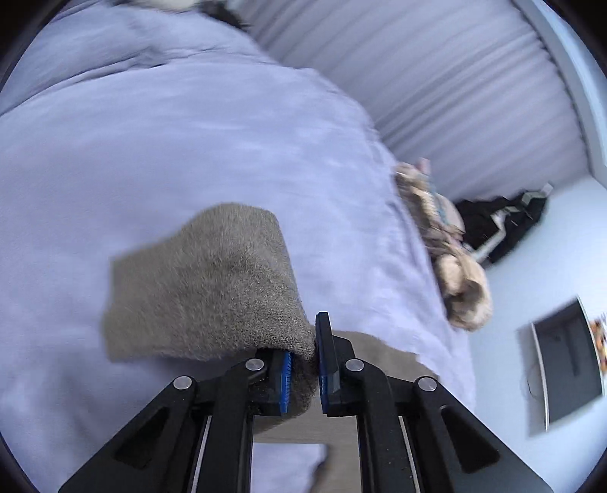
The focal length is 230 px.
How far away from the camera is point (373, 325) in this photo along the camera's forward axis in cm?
32.9

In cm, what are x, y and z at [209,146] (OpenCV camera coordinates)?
(-10.8, -12.3, 22.5)

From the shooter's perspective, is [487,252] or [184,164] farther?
[487,252]

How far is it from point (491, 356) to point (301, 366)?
161.2 centimetres

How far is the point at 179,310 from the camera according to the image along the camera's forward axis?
10.3 centimetres

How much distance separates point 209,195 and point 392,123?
4.743 feet

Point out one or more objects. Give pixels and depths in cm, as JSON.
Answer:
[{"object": "sleeve cuff", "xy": [205, 284], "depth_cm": 10.8}]

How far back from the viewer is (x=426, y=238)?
0.714 metres

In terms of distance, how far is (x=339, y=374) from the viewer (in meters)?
0.070

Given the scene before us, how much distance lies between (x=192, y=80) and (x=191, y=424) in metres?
0.408

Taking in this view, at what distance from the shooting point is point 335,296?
0.968 ft

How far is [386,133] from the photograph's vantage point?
1.293 meters

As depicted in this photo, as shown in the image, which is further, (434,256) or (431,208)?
(431,208)

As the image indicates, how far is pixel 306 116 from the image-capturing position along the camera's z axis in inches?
19.87

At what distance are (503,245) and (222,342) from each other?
1.912 m

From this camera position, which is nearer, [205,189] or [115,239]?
[115,239]

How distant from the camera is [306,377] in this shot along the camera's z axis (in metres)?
0.095

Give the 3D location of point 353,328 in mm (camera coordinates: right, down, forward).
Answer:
(63, 95, 297)
